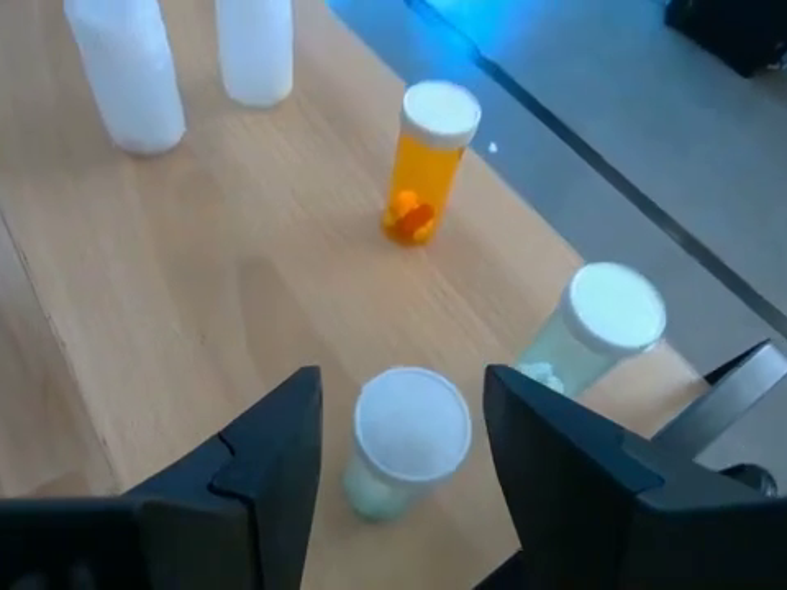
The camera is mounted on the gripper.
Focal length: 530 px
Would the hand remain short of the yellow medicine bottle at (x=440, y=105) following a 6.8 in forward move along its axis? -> No
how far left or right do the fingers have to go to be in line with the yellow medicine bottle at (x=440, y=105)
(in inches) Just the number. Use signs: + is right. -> 0.6
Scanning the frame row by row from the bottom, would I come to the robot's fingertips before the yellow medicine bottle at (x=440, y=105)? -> Yes
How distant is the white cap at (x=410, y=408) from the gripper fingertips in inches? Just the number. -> 0.4
